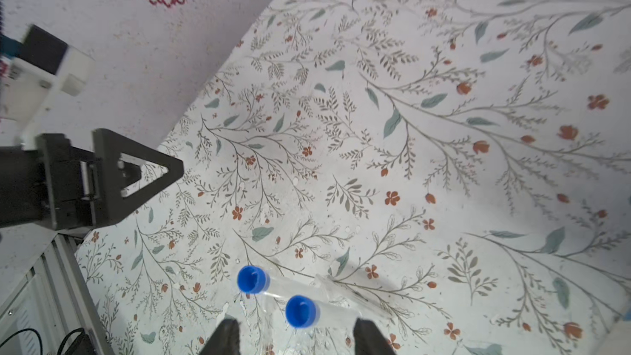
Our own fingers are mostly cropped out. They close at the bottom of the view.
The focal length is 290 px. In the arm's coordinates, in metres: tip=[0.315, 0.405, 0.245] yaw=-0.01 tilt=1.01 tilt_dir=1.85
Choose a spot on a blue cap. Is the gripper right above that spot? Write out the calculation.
Blue cap: pixel (301, 307)
Spot straight below the gripper: (389, 332)
Error right in the image ≈ -0.024 m
Error up in the image ≈ 0.013 m
Image right, in the arm's axes = (cos(yaw), sin(yaw)) = (cos(-0.01), sin(-0.01)) = (1.000, -0.010)
Image up, in the arm's axes = (-sin(yaw), cos(yaw)) = (0.010, 1.000)
Move = error right · image right + error up · image up = -0.024 · (1.000, -0.010) + 0.013 · (0.010, 1.000) = (-0.024, 0.013) m
Target = tip + move = (0.315, 0.405) + (-0.024, 0.013) = (0.291, 0.418) m
Length of the move = √((-0.024)² + 0.013²) = 0.027 m
Lined up (within 0.02 m)? 0.027 ≥ 0.02, so no
